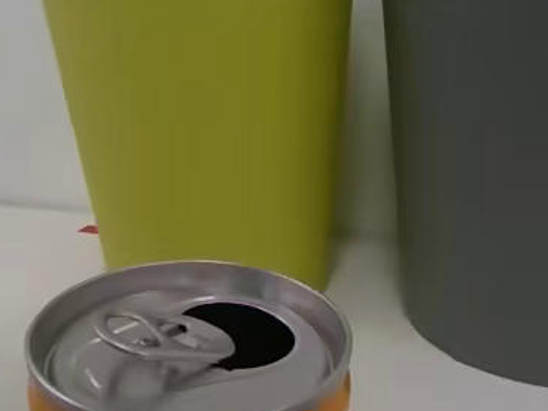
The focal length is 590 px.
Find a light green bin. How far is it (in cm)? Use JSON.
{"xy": [197, 91], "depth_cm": 30.7}
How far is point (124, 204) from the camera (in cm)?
35.4
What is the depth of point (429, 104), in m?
0.278
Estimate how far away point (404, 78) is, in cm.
29.1
